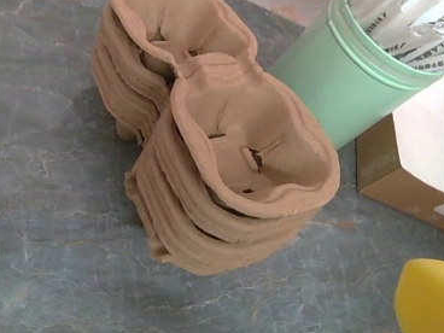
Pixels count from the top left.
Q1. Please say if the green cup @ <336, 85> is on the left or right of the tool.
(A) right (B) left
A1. (A)

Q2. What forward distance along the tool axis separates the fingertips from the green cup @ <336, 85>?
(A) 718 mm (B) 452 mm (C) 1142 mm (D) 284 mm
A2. (D)

